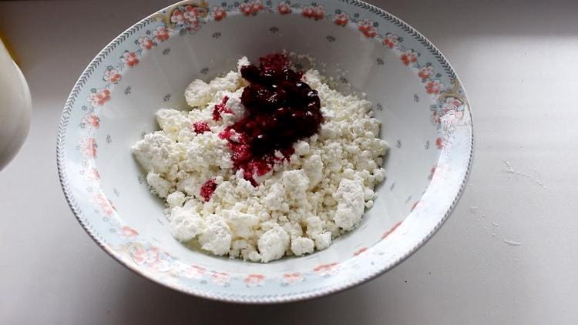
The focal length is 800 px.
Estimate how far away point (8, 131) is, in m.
0.364
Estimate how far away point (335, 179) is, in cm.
42.0
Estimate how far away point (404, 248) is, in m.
0.368
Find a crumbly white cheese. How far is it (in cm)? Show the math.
Position in the image: (282, 192)
Edges: (148, 173), (384, 178)
Size in pixels = √((384 - 148)² + (178 - 173)²) = 236 px
Actual size ≈ 12.3 cm
Depth = focal length · actual size / size in pixels = 800 · 12.3 / 236 = 41.7 cm
